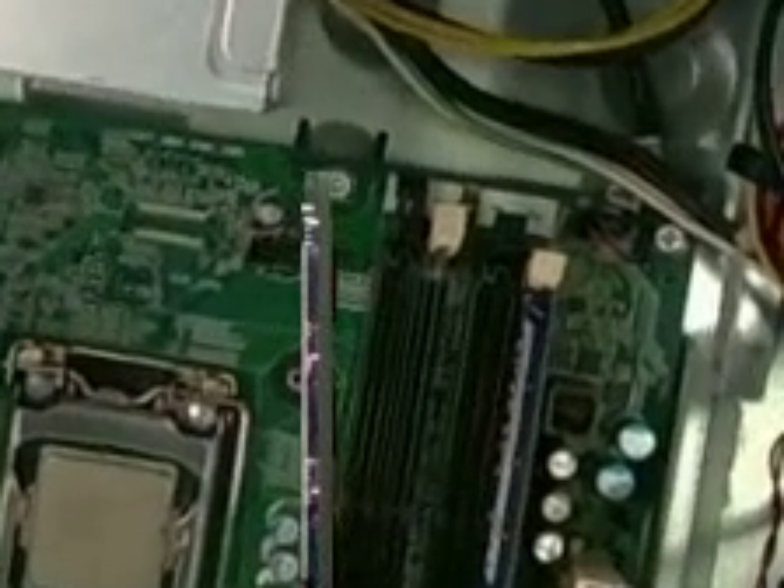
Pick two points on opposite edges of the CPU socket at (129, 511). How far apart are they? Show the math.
Real size ≈ 4.8 cm
Edges: (4, 496), (226, 523)
Size in pixels = √((226 - 4)² + (523 - 496)²) = 224 px
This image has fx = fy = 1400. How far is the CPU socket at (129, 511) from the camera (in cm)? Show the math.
Distance = focal length × real size / size in pixels = 1400 × 4.8 / 224 = 30.0 cm
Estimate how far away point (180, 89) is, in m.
0.16
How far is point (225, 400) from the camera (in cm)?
30.0
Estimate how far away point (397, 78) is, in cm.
31.2
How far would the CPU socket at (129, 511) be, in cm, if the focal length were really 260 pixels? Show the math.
Distance = focal length × real size / size in pixels = 260 × 4.8 / 224 = 5.6 cm
